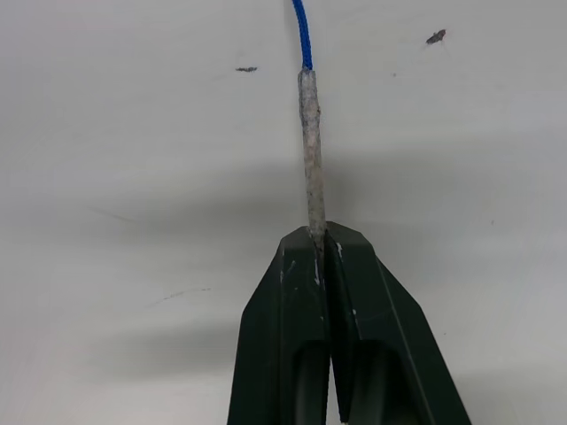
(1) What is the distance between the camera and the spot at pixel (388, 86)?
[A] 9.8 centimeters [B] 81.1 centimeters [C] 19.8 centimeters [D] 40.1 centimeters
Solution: [A]
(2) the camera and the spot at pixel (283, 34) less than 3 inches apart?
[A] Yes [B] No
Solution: [B]
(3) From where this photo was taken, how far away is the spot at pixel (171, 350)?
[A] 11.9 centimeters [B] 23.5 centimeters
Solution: [A]
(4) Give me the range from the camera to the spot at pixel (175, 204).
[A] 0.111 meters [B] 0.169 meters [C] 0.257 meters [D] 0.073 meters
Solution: [A]
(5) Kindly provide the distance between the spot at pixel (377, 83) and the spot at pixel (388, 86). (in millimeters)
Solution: 3 millimeters
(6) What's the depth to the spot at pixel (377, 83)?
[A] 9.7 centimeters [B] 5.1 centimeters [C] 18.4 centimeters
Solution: [A]
